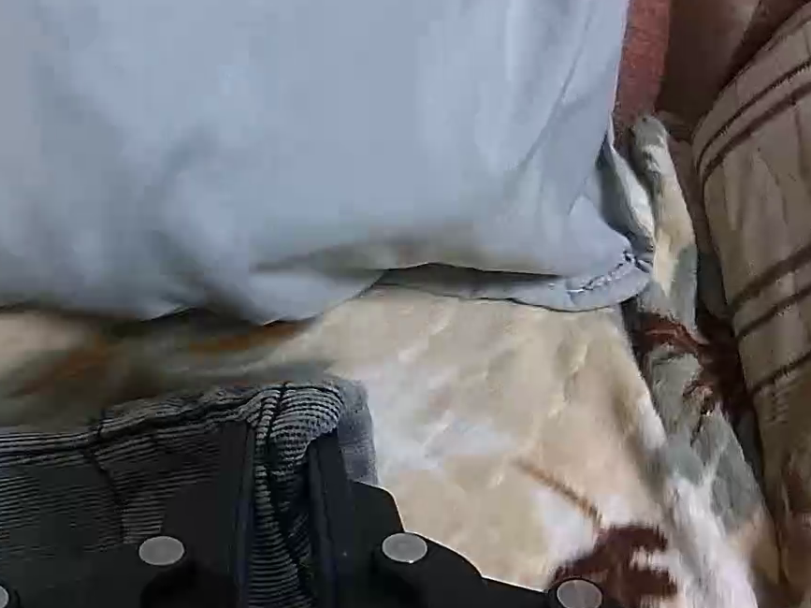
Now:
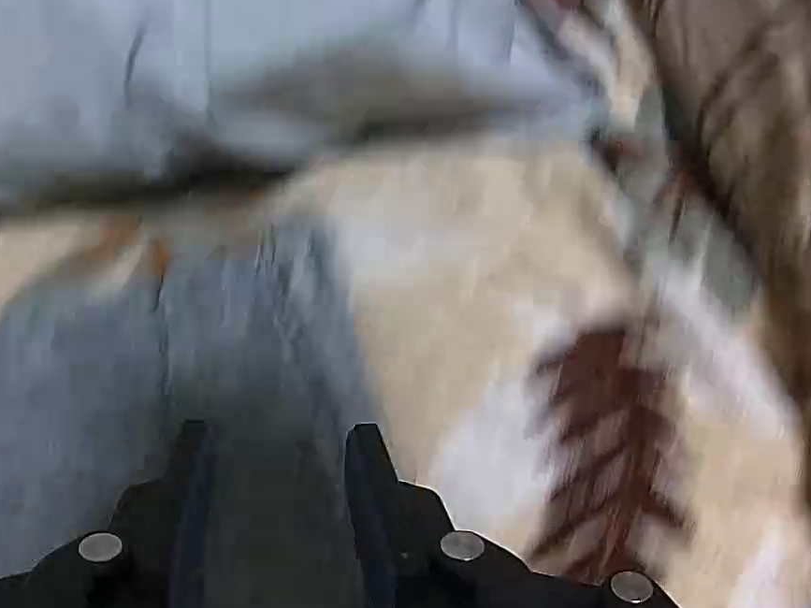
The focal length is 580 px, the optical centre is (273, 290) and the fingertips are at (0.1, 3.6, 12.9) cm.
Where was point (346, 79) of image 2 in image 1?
[411, 248]
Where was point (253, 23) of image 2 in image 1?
[311, 174]
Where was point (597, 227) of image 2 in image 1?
[627, 427]
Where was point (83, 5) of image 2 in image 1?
[93, 92]
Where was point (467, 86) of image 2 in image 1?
[534, 262]
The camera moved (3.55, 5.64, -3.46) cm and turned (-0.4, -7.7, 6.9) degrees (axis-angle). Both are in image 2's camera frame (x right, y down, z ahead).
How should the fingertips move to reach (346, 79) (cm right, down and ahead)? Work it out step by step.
Same point in image 1: (411, 248)
Lens distortion: small
Without the rotation = (411, 248) rotated by (0.4, 7.7, -6.9) degrees = (490, 220)
Parallax in x = 490 - 346 = 144 px
Pixels from centre = 490 - 273 = 217 px
Depth = (focal length * move right - pixels from centre * move ahead) / parallax = (580 * 3.55 - 217 * (-3.46)) / 144 = (2059 - (-750.82)) / 144 = 2809.82 / 144 = 19.5 cm
Right of the camera ≈ 2.6 cm
Down from the camera ≈ -7.5 cm
Offset = (right, down, depth) - fingertips = (2.6, -7.5, 19.5) - (0.1, 3.6, 12.9) = (2.5, -11.1, 6.6) cm
Between the fingers? no
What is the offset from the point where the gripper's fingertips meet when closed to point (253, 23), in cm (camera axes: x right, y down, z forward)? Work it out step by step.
Same point in image 1: (311, 174)
Lens distortion: too large to triangulate
Estimated depth ≈ 18.9 cm
Right of the camera ≈ -0.7 cm
Down from the camera ≈ -9.4 cm
Offset = (right, down, depth) - fingertips = (-0.7, -9.4, 18.9) - (0.1, 3.6, 12.9) = (-0.8, -13.0, 6.0) cm
Between the fingers? no
